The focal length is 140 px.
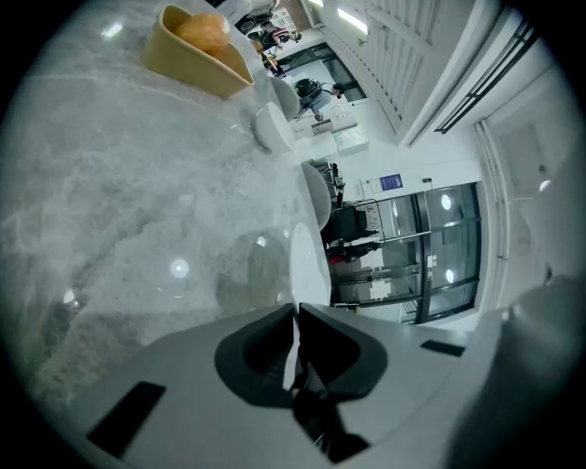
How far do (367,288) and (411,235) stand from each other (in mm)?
1613

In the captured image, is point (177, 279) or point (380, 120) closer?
point (177, 279)

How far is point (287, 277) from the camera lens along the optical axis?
0.735 ft

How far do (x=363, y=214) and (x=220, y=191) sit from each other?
7.258ft

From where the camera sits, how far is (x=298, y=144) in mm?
2408

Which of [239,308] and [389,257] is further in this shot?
[389,257]

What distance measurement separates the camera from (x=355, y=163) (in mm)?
2542

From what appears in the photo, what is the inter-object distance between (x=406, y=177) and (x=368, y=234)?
1502mm

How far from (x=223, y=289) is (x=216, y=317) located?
0.082 feet

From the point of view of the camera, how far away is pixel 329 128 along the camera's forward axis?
2.228m

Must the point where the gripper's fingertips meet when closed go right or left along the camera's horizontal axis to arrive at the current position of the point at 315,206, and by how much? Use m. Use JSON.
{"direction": "right", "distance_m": 0.084}

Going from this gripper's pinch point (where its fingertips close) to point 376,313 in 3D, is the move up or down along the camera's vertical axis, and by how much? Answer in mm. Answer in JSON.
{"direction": "down", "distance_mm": 2003}

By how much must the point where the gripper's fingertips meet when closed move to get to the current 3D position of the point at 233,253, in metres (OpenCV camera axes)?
(-0.068, -0.036, 0.023)

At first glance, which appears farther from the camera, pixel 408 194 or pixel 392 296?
pixel 392 296

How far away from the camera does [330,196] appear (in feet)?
8.826

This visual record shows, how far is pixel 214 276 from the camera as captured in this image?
0.108 m

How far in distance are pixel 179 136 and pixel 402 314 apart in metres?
4.680

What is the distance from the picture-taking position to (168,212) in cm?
8.1

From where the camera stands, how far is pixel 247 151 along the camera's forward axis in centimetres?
18.5

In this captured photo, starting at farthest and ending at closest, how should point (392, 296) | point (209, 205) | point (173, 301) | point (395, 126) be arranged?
point (392, 296) → point (395, 126) → point (209, 205) → point (173, 301)

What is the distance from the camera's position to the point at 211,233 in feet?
0.373

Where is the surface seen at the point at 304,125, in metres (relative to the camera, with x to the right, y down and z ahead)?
(0.240, -2.274, 2.355)

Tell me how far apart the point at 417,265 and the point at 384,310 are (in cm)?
142.4

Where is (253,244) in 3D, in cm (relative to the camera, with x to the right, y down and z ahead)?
(-4.8, 0.9, 16.4)

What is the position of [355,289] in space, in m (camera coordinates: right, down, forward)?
(1.581, 1.320, 3.164)

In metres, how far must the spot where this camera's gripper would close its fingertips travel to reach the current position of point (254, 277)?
0.069

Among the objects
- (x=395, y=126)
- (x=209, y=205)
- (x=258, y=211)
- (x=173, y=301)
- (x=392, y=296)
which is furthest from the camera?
(x=392, y=296)
